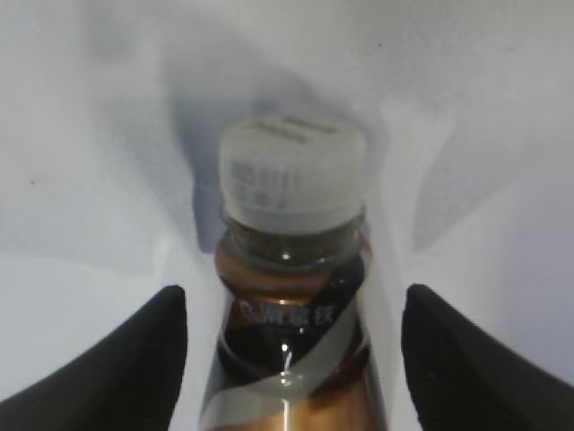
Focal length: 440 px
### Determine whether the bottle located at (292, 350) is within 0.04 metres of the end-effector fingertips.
Yes.

